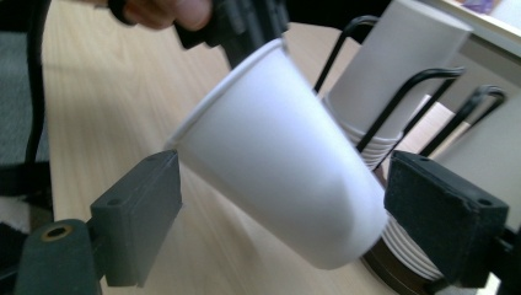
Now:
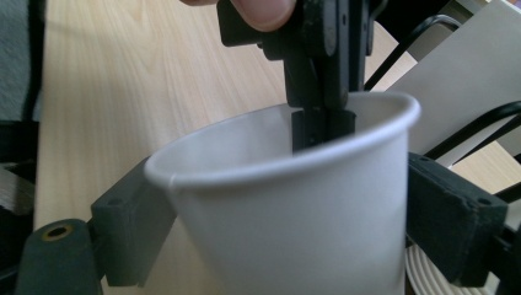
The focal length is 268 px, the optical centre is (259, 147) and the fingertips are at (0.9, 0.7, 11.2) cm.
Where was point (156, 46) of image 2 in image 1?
[139, 76]
